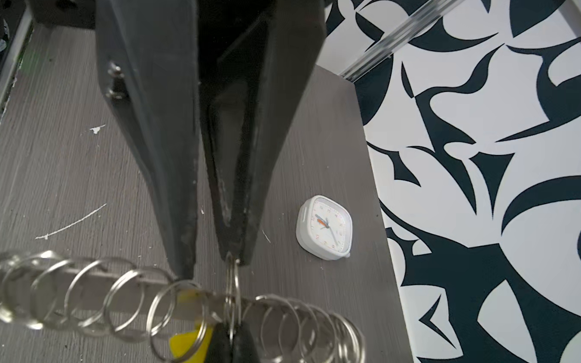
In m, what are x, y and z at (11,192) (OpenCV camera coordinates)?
(-0.301, 0.012, 0.259)

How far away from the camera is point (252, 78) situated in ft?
0.29

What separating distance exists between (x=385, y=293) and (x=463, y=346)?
14.1 centimetres

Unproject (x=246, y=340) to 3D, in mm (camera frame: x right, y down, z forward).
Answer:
(-13, 42, 82)

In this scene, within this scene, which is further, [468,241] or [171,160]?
[468,241]

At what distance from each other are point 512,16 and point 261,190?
75.5 cm

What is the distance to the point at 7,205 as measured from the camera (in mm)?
253

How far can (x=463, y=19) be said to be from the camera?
708mm

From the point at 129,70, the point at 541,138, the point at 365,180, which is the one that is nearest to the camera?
the point at 129,70

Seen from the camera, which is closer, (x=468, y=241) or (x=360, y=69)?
(x=468, y=241)

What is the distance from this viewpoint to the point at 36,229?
26.5 cm

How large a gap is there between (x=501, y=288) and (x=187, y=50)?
26.30 inches

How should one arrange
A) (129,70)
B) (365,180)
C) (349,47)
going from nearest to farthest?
(129,70)
(365,180)
(349,47)

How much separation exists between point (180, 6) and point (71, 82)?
0.39 meters

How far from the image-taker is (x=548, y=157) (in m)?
0.57

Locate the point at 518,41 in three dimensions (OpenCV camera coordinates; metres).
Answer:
(0.413, -0.248, 0.629)

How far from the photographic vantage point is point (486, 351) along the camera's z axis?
580 mm

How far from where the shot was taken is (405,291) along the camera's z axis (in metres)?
0.69

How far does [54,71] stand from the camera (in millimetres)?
325

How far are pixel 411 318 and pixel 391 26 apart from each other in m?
0.64

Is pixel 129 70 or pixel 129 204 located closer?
pixel 129 70

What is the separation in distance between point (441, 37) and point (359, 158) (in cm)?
31.4

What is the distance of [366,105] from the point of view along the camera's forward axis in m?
0.86
